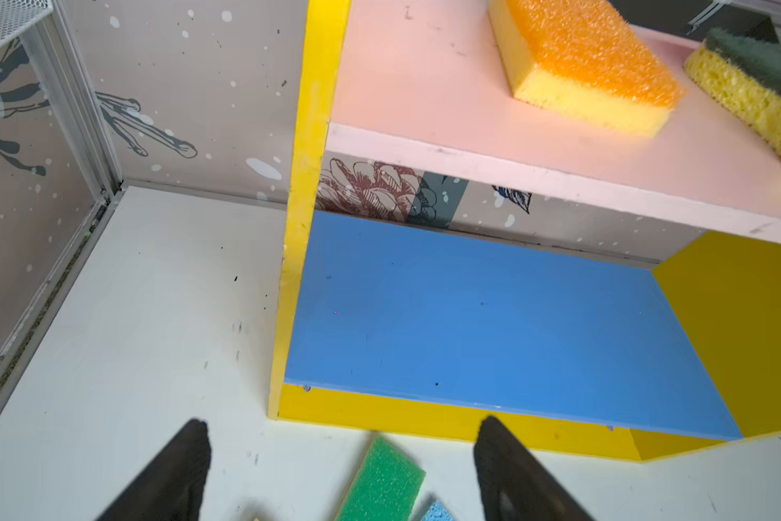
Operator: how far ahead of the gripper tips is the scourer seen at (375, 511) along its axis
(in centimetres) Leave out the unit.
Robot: 15.6
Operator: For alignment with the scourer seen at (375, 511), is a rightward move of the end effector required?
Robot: Yes
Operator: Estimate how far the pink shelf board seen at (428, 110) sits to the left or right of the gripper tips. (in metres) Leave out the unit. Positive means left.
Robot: -0.038
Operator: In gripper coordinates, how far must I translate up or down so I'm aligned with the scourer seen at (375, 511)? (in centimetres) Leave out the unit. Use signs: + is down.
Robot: 34.0
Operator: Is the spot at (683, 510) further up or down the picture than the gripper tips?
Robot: Down
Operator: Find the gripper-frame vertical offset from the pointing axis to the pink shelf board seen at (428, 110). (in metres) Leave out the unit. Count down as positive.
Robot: -0.062
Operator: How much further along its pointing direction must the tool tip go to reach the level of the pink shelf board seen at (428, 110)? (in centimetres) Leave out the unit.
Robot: 9.0
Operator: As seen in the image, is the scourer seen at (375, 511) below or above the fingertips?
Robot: Below
